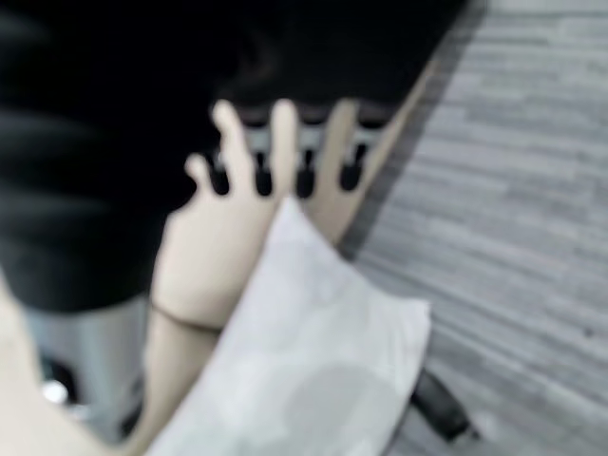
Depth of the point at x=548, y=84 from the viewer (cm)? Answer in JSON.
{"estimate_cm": 71.4}
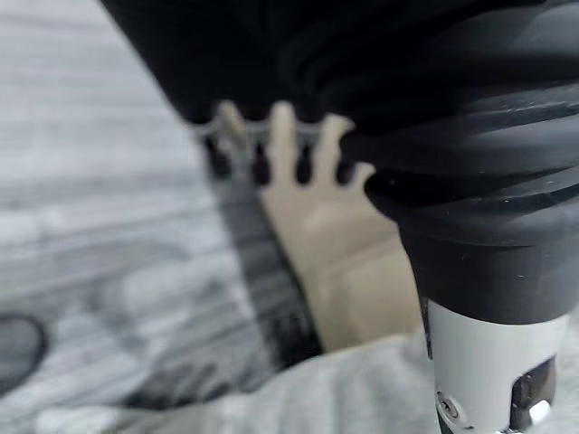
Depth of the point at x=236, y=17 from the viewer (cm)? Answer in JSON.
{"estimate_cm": 6.7}
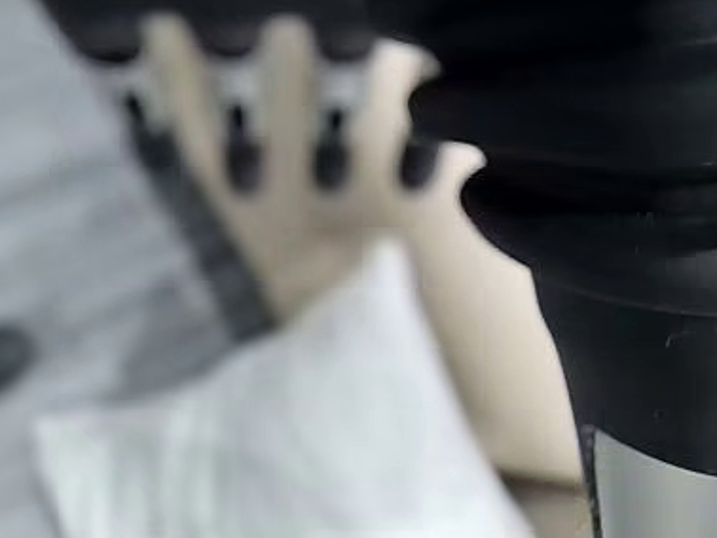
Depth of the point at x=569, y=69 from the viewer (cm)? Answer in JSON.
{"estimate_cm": 6.7}
